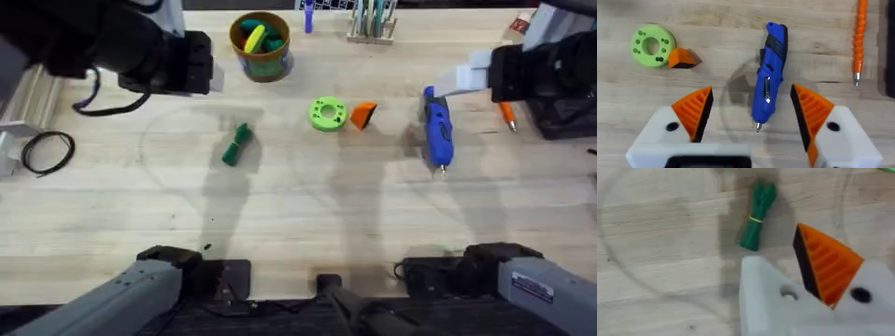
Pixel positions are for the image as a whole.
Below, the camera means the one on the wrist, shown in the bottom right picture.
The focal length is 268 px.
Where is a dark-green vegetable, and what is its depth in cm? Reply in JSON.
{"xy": [756, 224], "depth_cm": 38.5}
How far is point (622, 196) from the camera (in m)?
0.387
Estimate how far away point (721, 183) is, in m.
0.391
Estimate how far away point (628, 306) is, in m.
0.400
